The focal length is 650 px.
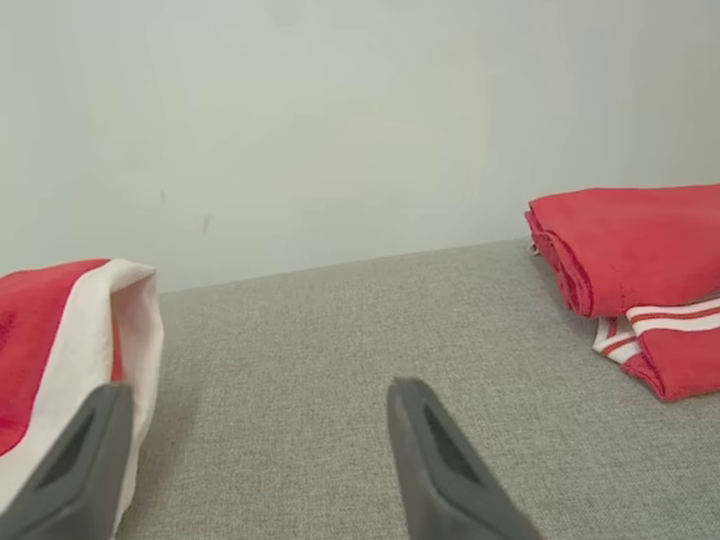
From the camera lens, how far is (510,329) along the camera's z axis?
340mm

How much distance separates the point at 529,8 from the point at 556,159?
0.129 meters

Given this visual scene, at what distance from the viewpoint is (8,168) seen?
60.1 centimetres

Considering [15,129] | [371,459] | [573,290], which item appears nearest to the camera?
[371,459]

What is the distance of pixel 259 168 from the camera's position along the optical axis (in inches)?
24.47

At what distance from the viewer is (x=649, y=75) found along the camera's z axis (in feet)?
2.034

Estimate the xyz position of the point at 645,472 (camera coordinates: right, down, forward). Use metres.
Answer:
(0.105, 0.074, 0.239)

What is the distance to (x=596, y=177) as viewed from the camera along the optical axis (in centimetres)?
64.6

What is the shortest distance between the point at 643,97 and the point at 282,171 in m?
0.324

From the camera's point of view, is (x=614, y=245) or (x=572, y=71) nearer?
(x=614, y=245)

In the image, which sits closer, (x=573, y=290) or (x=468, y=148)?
(x=573, y=290)

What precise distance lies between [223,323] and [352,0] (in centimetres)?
32.9

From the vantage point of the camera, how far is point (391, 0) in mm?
588

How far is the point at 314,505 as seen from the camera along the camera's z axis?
23.3 cm

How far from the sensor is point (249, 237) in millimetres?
641

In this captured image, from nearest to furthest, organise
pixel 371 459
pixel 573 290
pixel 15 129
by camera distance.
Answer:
pixel 371 459, pixel 573 290, pixel 15 129

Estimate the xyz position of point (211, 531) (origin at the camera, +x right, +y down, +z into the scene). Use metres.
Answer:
(-0.055, 0.097, 0.224)

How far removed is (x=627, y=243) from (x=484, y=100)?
30.9 centimetres

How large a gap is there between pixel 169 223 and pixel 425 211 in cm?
24.8

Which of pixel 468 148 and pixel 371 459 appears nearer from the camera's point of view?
pixel 371 459

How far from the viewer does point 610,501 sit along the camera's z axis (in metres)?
0.227

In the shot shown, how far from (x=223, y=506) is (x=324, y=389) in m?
0.084

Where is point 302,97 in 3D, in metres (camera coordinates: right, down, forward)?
(-0.053, -0.151, 0.605)
